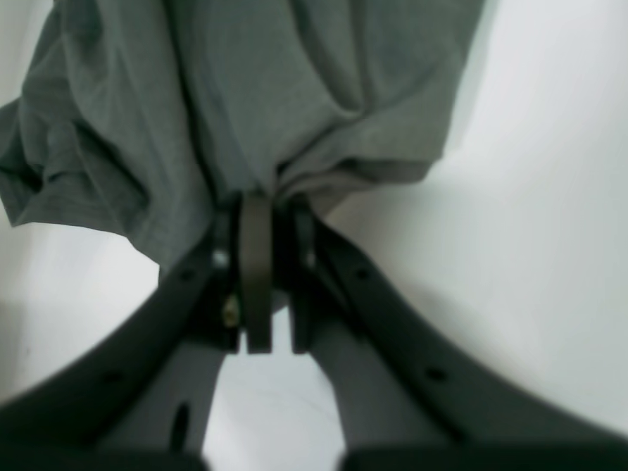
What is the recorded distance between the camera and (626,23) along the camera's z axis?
9.4cm

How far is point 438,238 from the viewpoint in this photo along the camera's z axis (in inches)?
4.44

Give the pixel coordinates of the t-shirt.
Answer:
[253,110]

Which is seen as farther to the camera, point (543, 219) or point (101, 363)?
point (543, 219)

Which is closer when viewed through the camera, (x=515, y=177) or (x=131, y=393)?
(x=131, y=393)

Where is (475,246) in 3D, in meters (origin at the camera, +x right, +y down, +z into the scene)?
(0.042, 0.003, 0.106)

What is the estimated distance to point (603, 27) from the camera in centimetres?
9.7

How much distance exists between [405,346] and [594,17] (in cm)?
9.3

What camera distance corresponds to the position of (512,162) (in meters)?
0.10

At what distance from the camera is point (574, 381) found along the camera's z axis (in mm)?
91

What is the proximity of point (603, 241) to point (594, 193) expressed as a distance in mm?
11

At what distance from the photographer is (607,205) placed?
0.298 ft

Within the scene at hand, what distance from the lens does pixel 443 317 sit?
0.361 feet

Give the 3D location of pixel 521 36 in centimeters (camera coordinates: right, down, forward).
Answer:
(5.4, -5.2, 10.8)

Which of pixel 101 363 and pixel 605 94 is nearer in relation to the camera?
pixel 101 363

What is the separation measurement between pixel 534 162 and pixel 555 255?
23 mm

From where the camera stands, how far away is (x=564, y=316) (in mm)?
92

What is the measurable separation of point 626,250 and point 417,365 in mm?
58
